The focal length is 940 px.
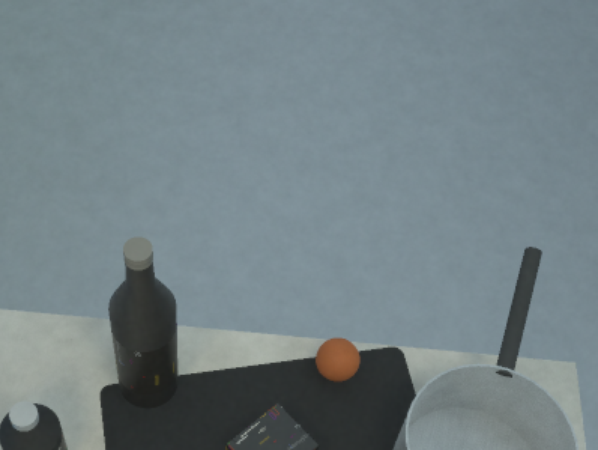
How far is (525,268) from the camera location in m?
1.182

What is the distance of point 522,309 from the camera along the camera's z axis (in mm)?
1156

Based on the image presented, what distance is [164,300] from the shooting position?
1.015 metres

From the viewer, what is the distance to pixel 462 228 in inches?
101.04

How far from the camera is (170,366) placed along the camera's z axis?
1107 mm

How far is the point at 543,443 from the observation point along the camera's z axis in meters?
1.150

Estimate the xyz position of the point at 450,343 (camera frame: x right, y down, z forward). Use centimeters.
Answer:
(37.8, 29.8, 234.8)

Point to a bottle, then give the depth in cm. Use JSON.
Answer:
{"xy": [144, 330], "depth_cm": 101.2}

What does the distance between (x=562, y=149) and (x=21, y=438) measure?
6.950 feet

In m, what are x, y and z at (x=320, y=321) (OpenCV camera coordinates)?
(0.055, 0.243, 2.348)

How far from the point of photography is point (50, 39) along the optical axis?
9.288 feet

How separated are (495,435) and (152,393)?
1.438 feet

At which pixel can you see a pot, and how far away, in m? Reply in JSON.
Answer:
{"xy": [487, 444], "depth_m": 1.180}

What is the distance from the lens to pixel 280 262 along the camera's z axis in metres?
2.441
